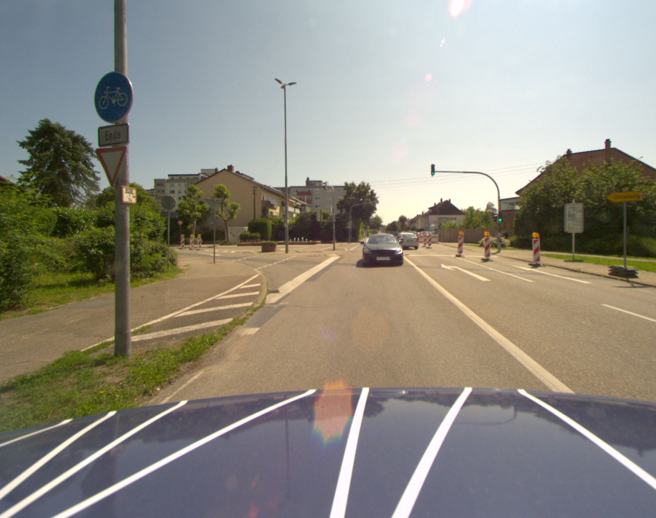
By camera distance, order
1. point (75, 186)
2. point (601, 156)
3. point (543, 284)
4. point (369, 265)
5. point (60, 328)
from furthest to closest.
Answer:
point (601, 156) > point (75, 186) > point (369, 265) > point (543, 284) > point (60, 328)

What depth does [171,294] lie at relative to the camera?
29.8 feet

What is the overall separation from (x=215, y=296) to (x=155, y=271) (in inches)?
190

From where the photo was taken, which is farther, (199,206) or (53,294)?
(199,206)

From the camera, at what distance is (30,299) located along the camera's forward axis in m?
7.73

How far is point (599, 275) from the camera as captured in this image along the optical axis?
10.3 metres

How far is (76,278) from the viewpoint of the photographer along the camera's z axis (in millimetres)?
11446

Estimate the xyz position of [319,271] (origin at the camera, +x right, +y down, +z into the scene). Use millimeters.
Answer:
(-260, 522, 13522)

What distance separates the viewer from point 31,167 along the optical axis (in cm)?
1995

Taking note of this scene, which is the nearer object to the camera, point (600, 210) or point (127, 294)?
point (127, 294)

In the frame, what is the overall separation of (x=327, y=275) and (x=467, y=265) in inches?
275

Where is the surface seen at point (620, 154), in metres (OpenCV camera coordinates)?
(33.65, -11.94, 29.99)

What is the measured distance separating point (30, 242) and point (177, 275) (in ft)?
18.0

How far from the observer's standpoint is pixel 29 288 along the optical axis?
7.04 metres

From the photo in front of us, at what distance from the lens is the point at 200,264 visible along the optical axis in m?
16.7

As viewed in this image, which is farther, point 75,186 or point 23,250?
point 75,186

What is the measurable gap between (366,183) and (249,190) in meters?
19.6

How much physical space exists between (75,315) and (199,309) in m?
2.44

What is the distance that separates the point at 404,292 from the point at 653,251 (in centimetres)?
2091

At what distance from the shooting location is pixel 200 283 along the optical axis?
35.5ft

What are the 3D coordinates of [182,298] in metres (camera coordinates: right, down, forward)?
(-3.69, 1.00, 8.56)

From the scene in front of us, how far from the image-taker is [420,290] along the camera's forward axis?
8.49 meters

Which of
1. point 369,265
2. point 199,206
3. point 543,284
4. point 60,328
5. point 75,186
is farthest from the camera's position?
point 199,206
